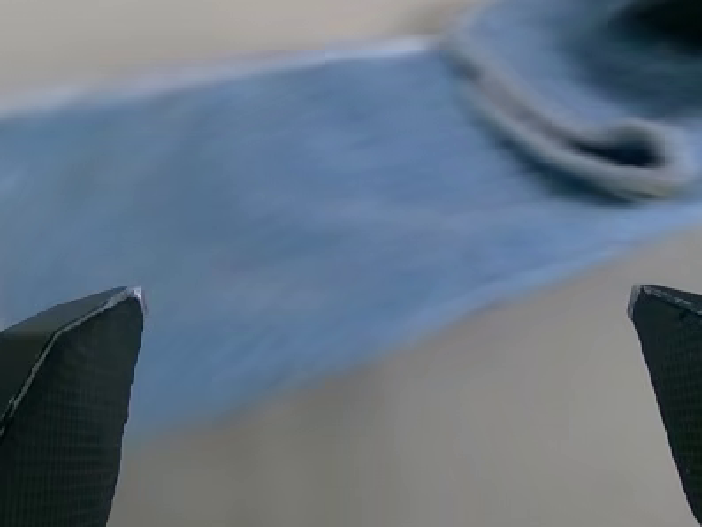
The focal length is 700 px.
Which one is farther, camera-wise: the towel seen at column 326, row 214 or point column 388, row 80? Reply in plain English. Between the towel seen at column 326, row 214 and point column 388, row 80, the more distant from the lens is point column 388, row 80.
Depth to point column 446, row 312, please. Reply in plain English. Point column 446, row 312 is at a depth of 18.0 cm.
Give the depth of point column 112, row 131 relative to the camera. Reply in plain English. Point column 112, row 131 is at a depth of 19.6 cm.
